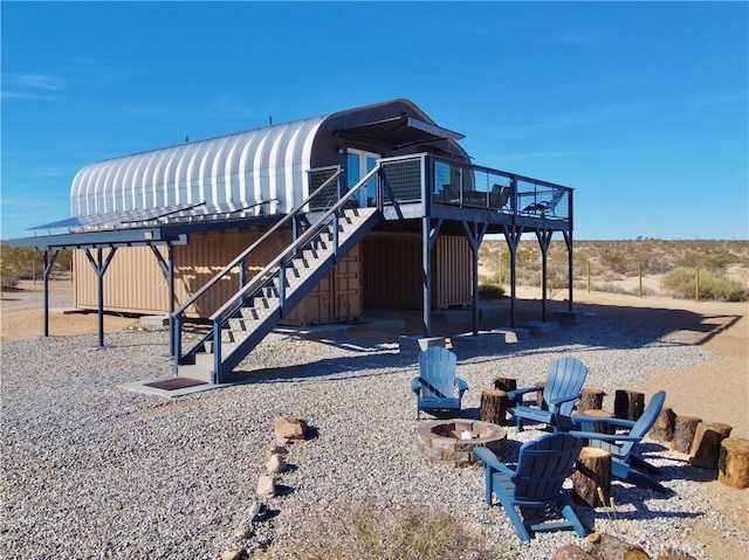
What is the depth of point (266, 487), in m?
5.387
